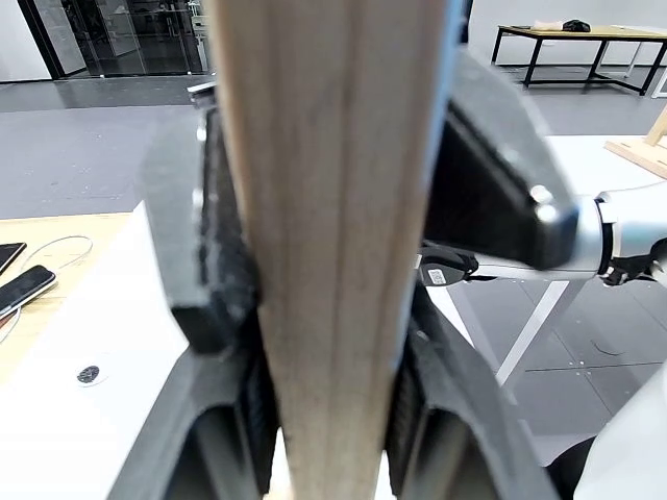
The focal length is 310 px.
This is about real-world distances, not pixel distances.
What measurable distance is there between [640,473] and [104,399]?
0.580 meters

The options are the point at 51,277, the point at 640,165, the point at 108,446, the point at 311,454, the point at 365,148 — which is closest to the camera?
the point at 365,148

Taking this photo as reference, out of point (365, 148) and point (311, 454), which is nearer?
point (365, 148)

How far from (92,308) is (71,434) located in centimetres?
23.3

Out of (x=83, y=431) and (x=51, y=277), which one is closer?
(x=83, y=431)

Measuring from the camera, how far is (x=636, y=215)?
0.285 m

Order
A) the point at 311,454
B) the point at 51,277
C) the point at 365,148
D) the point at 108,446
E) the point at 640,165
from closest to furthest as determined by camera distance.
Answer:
the point at 365,148
the point at 311,454
the point at 108,446
the point at 51,277
the point at 640,165

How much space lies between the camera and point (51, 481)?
359 millimetres

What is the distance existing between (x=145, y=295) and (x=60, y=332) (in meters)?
0.134

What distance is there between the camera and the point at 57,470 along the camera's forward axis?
1.211 ft

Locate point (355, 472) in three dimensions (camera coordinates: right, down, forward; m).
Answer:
(0.006, 0.053, 0.079)

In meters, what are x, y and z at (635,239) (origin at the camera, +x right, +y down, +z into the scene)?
(0.277, -0.017, 0.287)

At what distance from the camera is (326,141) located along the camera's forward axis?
0.042 meters

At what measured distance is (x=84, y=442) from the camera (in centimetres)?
39.5

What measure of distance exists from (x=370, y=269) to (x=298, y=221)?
0.014m

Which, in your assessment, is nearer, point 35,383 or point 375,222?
point 375,222

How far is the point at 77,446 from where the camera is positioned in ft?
1.280

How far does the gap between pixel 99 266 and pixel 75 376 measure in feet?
0.877

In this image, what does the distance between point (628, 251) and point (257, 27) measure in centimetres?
38.3

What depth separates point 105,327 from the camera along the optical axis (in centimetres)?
53.3

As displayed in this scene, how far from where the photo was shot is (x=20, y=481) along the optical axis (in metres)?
0.357

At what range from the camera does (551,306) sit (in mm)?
728

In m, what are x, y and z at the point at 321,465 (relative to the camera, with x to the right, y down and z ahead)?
(-0.002, 0.051, 0.078)
